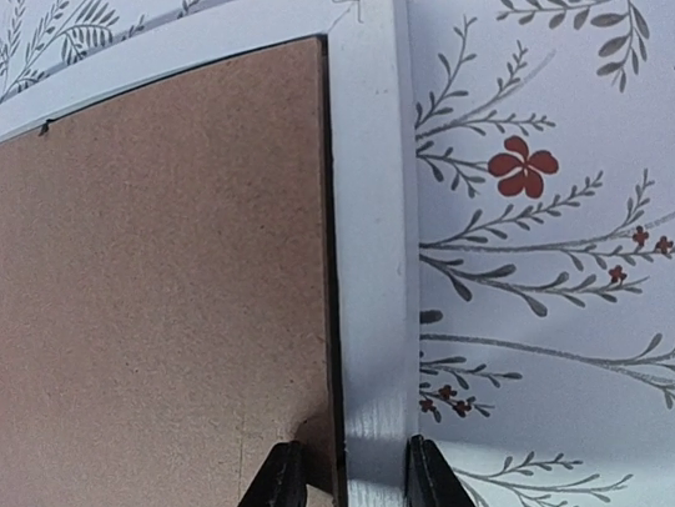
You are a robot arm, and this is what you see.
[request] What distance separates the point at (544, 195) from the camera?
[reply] 8.6 centimeters.
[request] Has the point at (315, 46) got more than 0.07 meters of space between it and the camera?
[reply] Yes.
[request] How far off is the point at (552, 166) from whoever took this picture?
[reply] 8.4 centimeters.
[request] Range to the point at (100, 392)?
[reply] 13.6 centimeters.
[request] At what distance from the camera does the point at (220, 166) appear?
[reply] 10.6 centimeters.
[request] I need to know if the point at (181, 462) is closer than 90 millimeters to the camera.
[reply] No.
